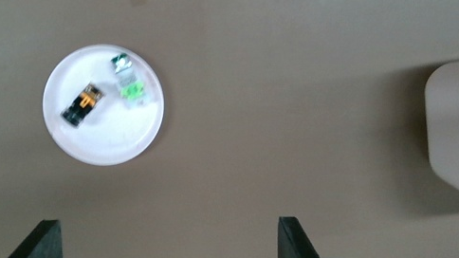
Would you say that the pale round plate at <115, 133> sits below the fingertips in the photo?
No.
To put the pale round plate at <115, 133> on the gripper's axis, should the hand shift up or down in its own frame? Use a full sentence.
In the gripper's own frame, the vertical direction toward the pale round plate at <115, 133> is down.
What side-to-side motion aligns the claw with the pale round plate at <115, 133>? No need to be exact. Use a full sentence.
The lateral shift required before the jaws line up with the pale round plate at <115, 133> is 0.12 m to the left.
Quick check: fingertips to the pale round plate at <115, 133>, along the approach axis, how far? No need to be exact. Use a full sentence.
The approach-axis offset between the TCP and the pale round plate at <115, 133> is 0.42 m.
